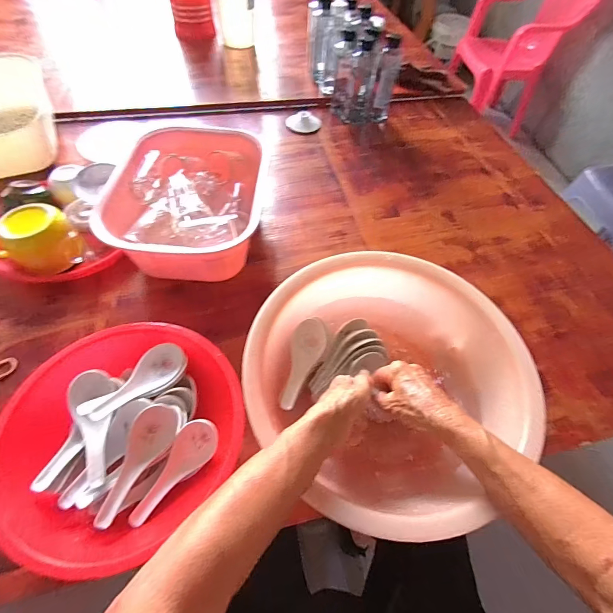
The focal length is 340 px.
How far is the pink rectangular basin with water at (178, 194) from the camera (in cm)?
57.4
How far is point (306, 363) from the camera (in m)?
0.441
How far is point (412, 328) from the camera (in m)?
0.380
